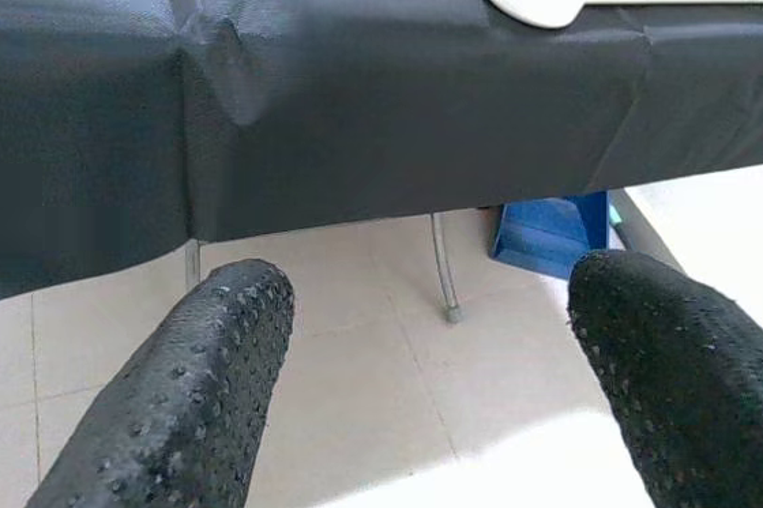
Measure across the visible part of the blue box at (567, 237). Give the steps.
Actual span ~ 22.8 cm
Opposite edges: (494, 246), (609, 232)
Span in pixels = sqrt((609 - 494)**2 + (246 - 232)**2) = 116 px
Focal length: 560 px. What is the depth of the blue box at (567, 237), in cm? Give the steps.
Distance from the camera = focal length * actual span / span in pixels = 560 * 22.8 / 116 = 110.1 cm
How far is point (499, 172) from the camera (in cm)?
34.7
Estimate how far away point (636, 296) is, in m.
0.083
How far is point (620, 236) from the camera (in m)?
1.212
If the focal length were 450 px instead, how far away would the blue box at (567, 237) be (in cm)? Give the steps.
Distance from the camera = focal length * actual span / span in pixels = 450 * 22.8 / 116 = 88.4 cm
